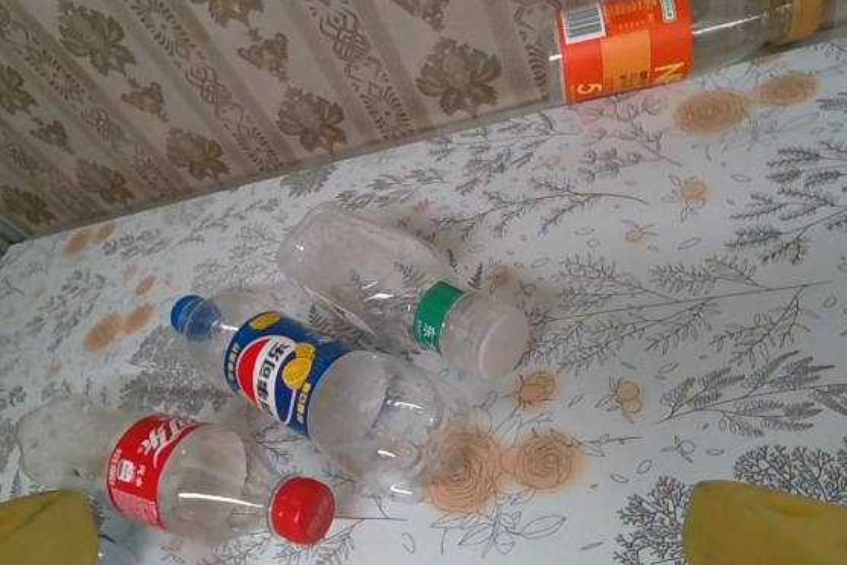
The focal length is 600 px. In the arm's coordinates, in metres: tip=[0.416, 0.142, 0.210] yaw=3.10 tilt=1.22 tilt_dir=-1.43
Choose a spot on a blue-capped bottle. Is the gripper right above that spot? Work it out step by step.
Blue-capped bottle: at (383, 416)
Going straight down, the gripper lands: below the picture
Error right in the picture ≈ -0.064 m
Error up in the picture ≈ 0.103 m
Picture right, in the arm's axes = (cos(yaw), sin(yaw)) = (cos(3.10), sin(3.10)) = (-0.999, 0.042)
Picture up, in the arm's axes = (-sin(yaw), cos(yaw)) = (-0.042, -0.999)
Move = error right × picture right + error up × picture up = -0.064 × (-0.999, 0.042) + 0.103 × (-0.042, -0.999) = (0.060, -0.106) m
Goal = tip + move = (0.416, 0.142) + (0.060, -0.106) = (0.476, 0.036) m
Length of the move = √(0.060² + (-0.106)²) = 0.122 m
Lined up (within 0.02 m)? 0.122 ≥ 0.02, so no
